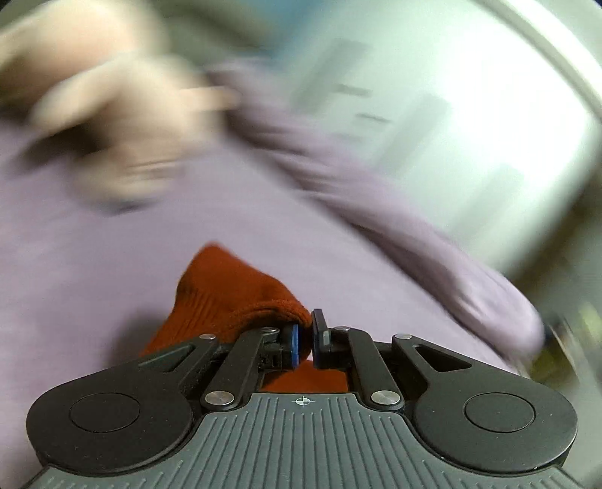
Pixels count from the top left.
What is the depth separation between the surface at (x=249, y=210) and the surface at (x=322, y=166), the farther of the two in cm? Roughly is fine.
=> 28 cm
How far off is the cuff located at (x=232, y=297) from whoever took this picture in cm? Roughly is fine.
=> 16 cm
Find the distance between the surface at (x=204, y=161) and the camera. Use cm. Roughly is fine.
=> 59 cm
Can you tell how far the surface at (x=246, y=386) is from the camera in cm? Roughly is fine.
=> 7 cm
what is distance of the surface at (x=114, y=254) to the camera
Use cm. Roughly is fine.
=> 27 cm
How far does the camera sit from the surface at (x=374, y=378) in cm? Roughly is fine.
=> 7 cm
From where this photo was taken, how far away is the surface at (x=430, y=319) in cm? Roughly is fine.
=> 67 cm
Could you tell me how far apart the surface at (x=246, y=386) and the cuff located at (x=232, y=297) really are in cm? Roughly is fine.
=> 10 cm
